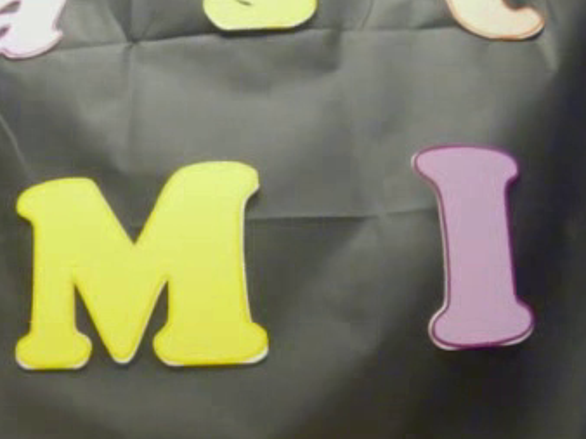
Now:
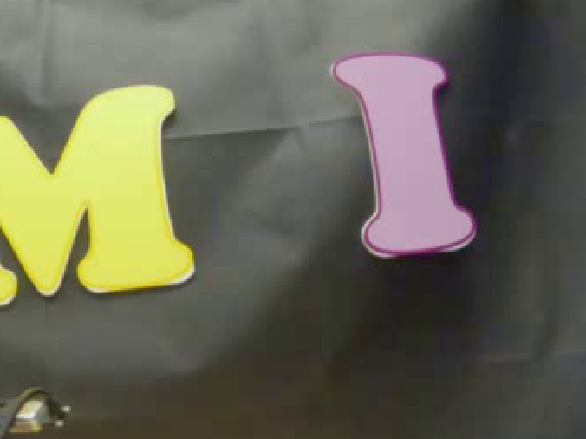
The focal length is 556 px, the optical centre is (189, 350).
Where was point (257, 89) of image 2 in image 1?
[338, 173]
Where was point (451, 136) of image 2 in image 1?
[518, 231]
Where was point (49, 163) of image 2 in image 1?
[131, 232]
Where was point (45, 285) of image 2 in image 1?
[120, 353]
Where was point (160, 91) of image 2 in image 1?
[245, 168]
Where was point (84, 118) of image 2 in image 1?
[168, 190]
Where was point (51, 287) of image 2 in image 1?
[125, 355]
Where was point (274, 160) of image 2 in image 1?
[351, 248]
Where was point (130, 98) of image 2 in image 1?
[216, 173]
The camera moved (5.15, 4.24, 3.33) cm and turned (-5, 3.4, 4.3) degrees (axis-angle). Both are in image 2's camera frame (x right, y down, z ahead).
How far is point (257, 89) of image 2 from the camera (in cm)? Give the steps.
In image 1: (338, 173)
Lens distortion: too large to triangulate
Depth by eye ≈ 66.8 cm
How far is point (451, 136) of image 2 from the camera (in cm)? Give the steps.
In image 1: (518, 231)
Lens distortion: too large to triangulate
Depth by eye ≈ 61.2 cm
